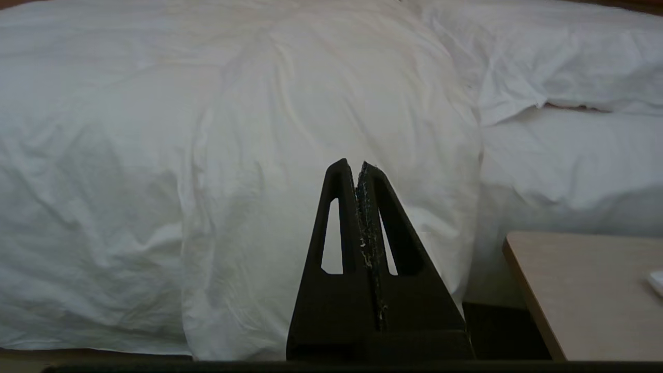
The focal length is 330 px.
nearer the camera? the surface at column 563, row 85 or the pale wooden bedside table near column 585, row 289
the pale wooden bedside table near column 585, row 289

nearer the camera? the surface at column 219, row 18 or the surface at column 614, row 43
the surface at column 614, row 43

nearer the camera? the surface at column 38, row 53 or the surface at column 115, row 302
the surface at column 115, row 302

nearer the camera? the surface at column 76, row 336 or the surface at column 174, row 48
the surface at column 76, row 336

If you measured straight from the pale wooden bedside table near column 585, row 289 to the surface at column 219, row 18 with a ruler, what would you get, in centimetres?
114.7 cm

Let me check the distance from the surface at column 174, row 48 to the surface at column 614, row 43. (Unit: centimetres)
79.8 cm

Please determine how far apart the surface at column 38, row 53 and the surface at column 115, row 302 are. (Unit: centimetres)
52.3 cm

